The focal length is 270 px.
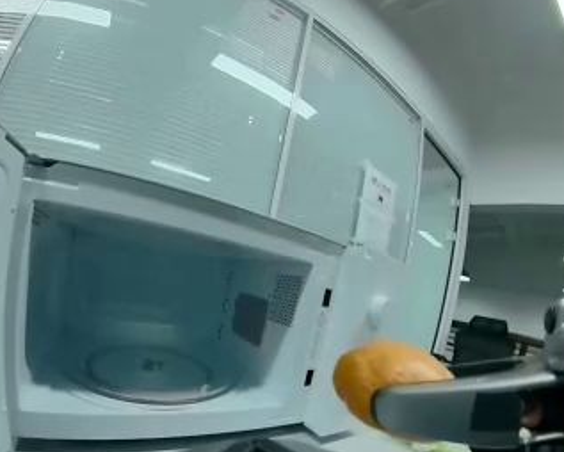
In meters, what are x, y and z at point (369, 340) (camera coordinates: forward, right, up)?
(0.306, 0.111, -0.136)

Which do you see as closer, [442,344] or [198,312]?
[198,312]

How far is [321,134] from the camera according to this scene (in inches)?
51.69

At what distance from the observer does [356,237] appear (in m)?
1.412

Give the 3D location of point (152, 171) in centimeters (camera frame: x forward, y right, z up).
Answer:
(85.2, -41.6, 19.5)

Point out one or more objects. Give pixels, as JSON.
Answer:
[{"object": "round glass turntable", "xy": [148, 376]}]

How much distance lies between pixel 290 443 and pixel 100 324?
37.3cm

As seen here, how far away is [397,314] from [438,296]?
7.076ft

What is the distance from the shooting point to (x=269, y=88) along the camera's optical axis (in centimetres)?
116.4

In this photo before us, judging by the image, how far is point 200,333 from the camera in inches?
18.78

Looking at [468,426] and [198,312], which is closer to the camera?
[468,426]

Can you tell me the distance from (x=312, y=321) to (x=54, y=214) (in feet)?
0.961

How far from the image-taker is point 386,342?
0.540 ft

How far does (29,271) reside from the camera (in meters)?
0.168

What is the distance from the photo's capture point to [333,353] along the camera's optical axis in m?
0.293

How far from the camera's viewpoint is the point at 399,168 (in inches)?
67.10

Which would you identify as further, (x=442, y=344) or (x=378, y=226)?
(x=442, y=344)

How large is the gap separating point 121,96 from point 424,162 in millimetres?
1977
